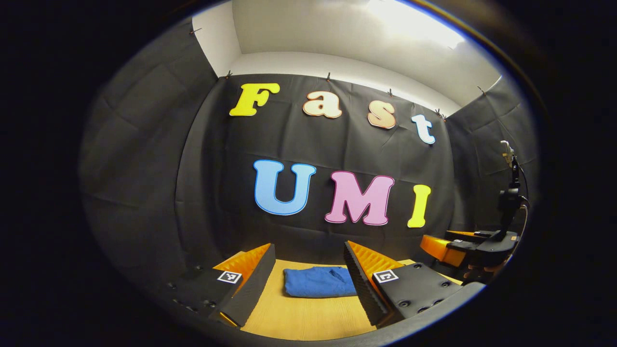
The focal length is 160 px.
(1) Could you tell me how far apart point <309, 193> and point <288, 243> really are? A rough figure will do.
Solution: Best guess: 34 cm.
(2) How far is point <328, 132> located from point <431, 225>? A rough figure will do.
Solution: Around 92 cm, point to point.
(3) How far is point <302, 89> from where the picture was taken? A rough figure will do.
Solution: I'd estimate 84 cm.
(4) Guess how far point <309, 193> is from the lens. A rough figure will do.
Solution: 77 cm from the camera.
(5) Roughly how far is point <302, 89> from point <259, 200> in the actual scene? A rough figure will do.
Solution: That's roughly 81 cm.
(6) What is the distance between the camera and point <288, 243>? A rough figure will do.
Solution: I'd estimate 77 cm.
